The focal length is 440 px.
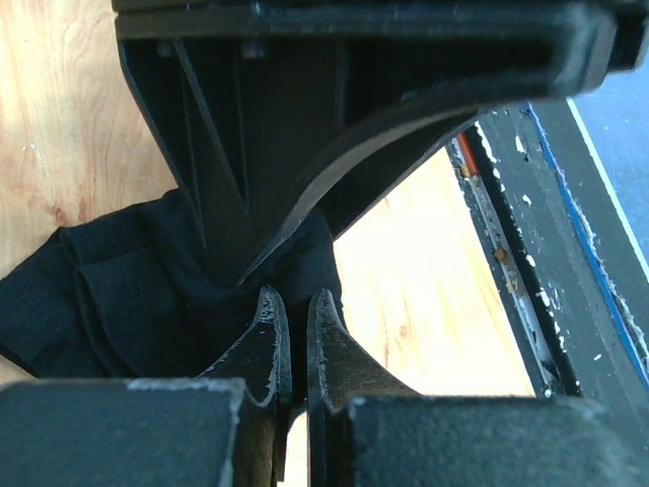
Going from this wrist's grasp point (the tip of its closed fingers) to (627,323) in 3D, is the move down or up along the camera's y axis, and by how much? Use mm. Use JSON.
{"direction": "down", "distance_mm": 33}

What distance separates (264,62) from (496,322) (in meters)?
0.196

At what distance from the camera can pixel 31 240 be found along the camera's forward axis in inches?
5.60

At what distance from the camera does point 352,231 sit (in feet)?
0.691

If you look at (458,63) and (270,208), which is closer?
(458,63)

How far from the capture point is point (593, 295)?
0.959 feet

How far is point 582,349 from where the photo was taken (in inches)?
10.58

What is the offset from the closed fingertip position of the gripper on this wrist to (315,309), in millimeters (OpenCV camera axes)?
(6, -1, -29)

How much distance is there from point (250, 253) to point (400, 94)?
0.212 feet

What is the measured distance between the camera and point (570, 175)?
0.321 metres

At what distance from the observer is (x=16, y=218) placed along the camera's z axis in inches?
5.60

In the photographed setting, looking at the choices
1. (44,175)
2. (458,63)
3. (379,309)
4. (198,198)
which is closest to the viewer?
(458,63)

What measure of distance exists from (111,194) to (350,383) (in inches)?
5.01

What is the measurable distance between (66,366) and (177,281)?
1.65 inches

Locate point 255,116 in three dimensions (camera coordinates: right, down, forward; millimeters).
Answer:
(-16, -29, 101)

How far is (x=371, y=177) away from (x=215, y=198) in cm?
6.0

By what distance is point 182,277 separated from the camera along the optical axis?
14.5 cm

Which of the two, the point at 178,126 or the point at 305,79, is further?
the point at 178,126

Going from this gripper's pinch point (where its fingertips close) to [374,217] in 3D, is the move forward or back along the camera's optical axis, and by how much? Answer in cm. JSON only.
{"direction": "forward", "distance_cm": 7.2}

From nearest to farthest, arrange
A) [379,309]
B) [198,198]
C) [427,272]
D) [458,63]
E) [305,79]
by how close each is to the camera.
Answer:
[458,63], [305,79], [198,198], [379,309], [427,272]

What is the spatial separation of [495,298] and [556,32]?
210 millimetres

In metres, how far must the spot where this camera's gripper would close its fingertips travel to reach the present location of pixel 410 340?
0.080

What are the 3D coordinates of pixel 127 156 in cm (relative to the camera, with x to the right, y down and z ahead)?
(-7.7, -3.4, 16.8)

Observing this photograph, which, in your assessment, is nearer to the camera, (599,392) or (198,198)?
(198,198)

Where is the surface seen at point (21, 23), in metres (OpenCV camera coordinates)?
(-0.118, -0.086, 0.165)

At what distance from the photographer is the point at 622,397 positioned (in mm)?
271

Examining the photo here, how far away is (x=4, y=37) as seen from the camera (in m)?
0.160
